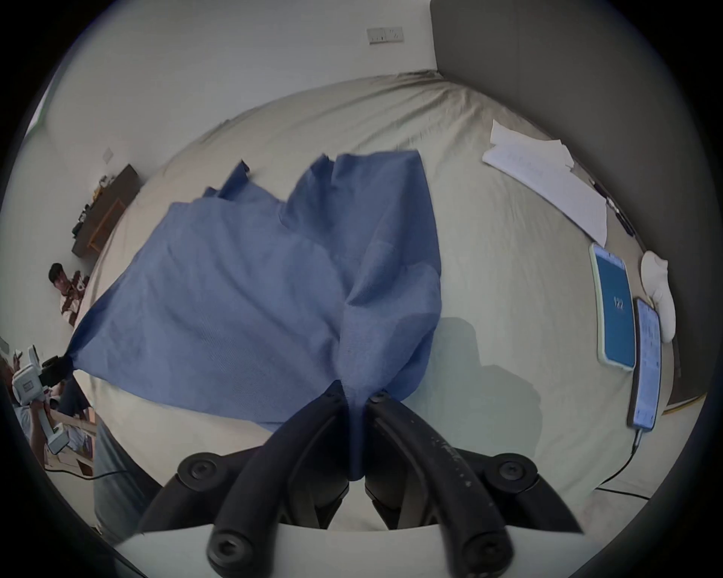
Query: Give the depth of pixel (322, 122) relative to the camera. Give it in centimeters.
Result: 41.4 centimeters or so.
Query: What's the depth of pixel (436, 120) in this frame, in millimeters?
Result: It's 335 millimeters away.
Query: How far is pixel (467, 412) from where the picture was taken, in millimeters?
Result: Looks like 126 millimeters.
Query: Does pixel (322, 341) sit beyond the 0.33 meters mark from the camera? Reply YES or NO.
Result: NO.
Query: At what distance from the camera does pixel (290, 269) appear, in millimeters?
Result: Maybe 205 millimeters.
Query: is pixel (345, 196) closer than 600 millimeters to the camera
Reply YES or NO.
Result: YES.
